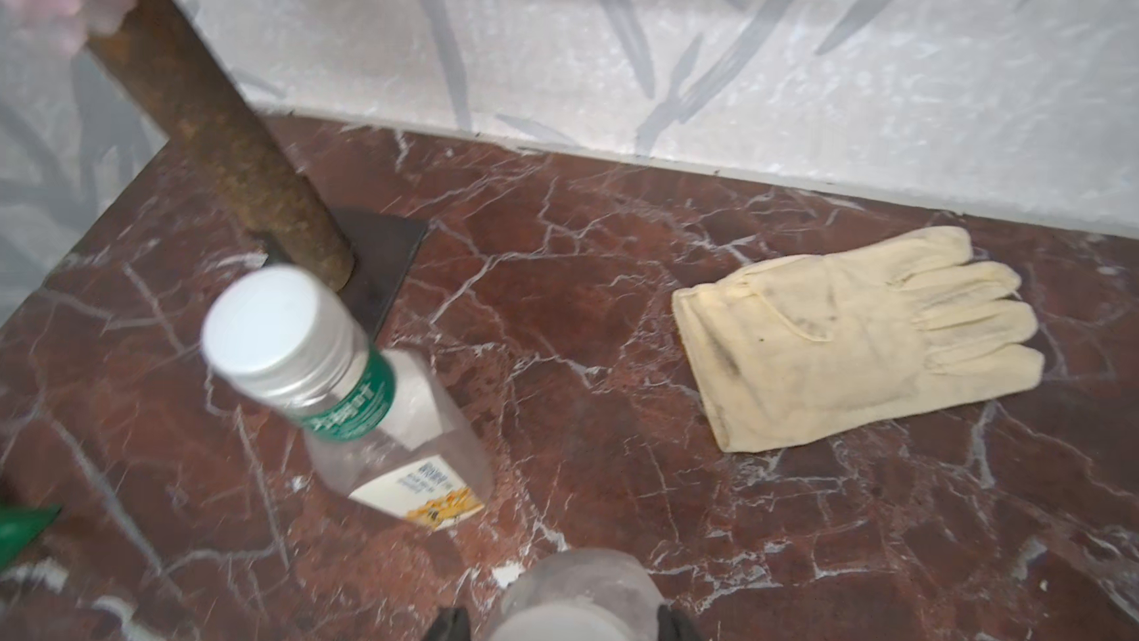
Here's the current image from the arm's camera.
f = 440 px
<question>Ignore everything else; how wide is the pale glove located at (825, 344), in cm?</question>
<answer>13.2 cm</answer>
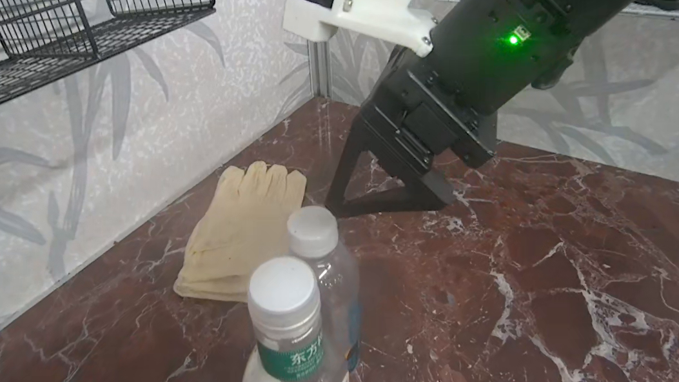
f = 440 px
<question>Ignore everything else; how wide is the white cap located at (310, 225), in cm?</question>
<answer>3.7 cm</answer>
